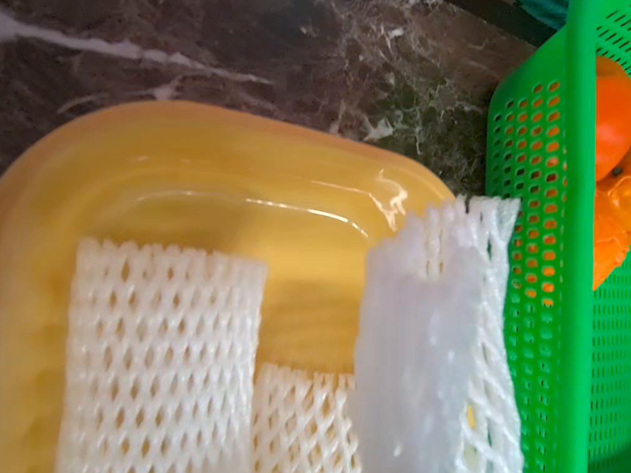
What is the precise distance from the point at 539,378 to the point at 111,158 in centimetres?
18.5

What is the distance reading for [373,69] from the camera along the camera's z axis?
0.23 meters

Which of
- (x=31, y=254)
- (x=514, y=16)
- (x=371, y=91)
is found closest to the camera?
(x=31, y=254)

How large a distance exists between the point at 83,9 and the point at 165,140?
80 mm

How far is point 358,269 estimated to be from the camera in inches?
8.62

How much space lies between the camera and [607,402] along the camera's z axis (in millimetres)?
289

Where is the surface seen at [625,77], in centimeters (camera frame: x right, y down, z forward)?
(17.1, -8.4, 20.2)

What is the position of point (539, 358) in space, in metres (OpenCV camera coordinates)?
(0.105, 0.054, 0.175)

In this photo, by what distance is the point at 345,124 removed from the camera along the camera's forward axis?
225 millimetres

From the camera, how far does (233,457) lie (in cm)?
15.8

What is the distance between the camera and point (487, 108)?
0.852 feet

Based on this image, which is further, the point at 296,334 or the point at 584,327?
the point at 296,334

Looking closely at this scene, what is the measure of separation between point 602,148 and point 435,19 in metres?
0.12

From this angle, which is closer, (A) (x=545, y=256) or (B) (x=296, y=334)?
(A) (x=545, y=256)

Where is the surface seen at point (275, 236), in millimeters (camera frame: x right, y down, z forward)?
(-16, 0, 205)

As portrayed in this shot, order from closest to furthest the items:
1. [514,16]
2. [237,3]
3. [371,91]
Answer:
1. [237,3]
2. [371,91]
3. [514,16]

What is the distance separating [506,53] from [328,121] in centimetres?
14.4

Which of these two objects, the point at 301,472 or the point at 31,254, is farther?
the point at 301,472

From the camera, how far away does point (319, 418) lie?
165 millimetres

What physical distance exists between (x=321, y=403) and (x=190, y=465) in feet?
0.16

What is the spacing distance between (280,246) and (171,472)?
9.4 centimetres

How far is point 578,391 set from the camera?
0.14 meters

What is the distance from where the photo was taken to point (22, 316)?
0.14m
